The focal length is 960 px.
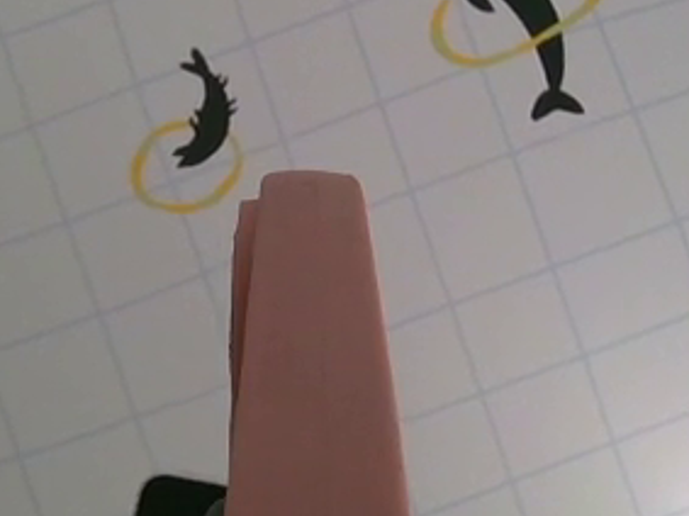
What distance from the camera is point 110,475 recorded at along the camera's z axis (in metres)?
0.67

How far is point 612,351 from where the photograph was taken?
2.286 ft

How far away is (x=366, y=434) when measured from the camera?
0.08 m

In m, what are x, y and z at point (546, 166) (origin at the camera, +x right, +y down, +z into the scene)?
(0.145, -0.066, 0.695)

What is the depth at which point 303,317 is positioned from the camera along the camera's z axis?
8.5 centimetres

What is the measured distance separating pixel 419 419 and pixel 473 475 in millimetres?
55

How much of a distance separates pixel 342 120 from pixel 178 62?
0.410 feet

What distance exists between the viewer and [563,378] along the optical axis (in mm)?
695

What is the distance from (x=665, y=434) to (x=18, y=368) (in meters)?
0.46

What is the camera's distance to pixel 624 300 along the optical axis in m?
0.70

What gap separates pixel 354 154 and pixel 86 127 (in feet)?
0.64

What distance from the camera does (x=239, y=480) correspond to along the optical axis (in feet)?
0.24

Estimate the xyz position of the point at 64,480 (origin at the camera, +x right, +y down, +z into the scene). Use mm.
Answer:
(-199, 157, 672)

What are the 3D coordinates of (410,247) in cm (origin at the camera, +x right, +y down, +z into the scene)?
(4.6, -0.8, 68.9)

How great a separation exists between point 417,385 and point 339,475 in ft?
2.04

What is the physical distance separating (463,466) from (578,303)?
0.466 ft

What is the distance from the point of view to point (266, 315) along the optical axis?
8.5 cm

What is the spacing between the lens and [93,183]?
0.68 m
